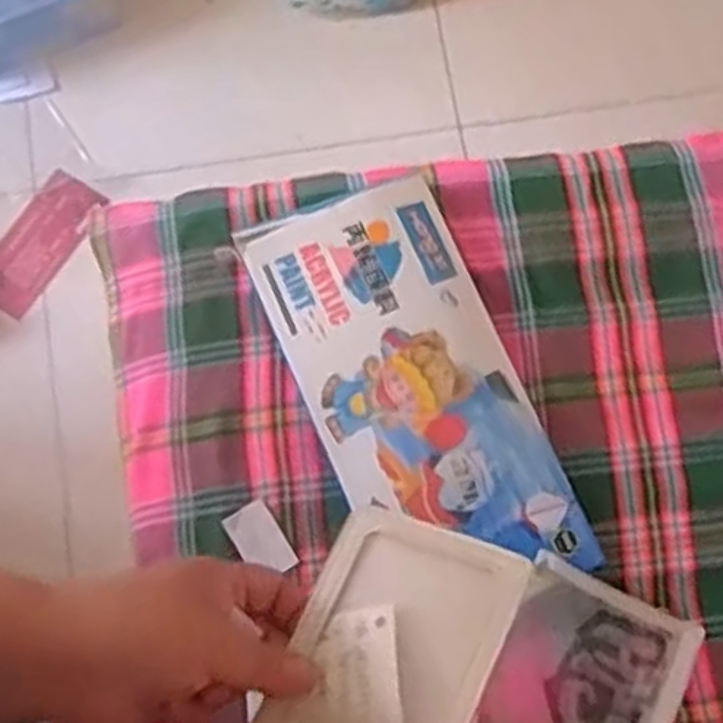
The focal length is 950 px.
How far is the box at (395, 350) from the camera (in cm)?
66.1
